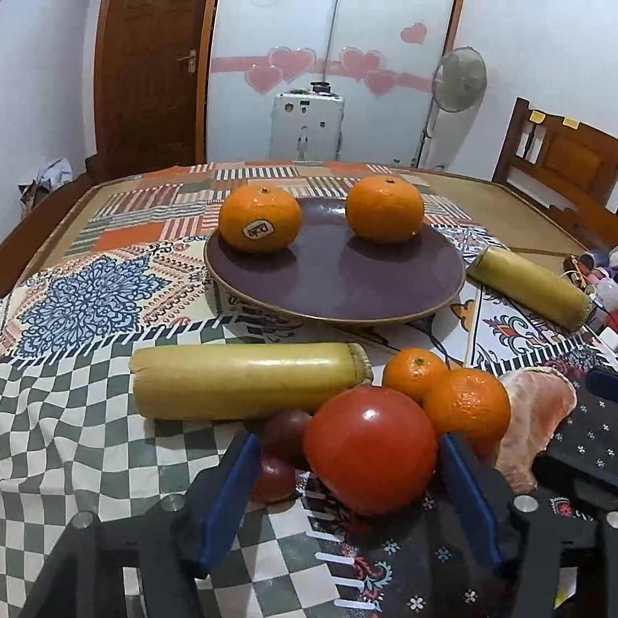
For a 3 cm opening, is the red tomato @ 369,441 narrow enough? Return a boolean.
False
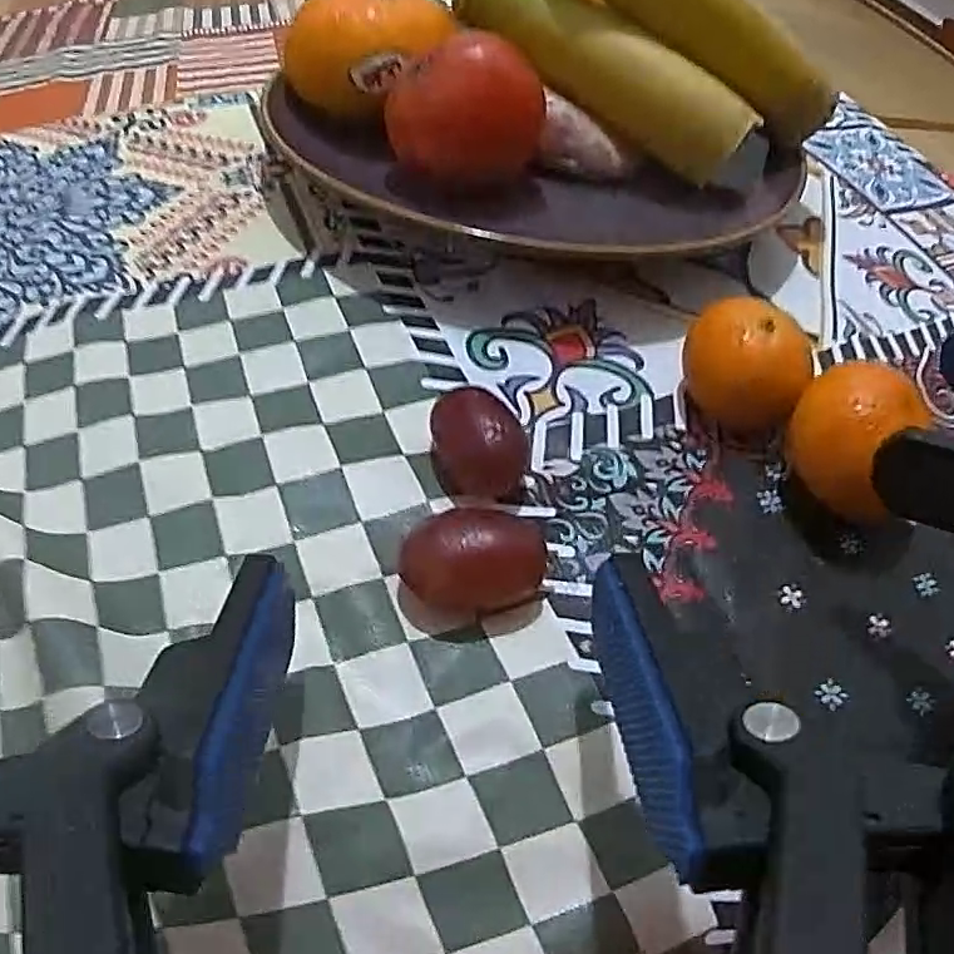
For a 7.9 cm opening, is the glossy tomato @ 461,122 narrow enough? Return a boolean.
True
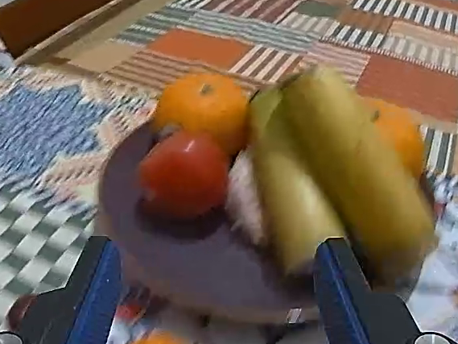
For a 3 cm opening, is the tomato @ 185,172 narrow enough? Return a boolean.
False
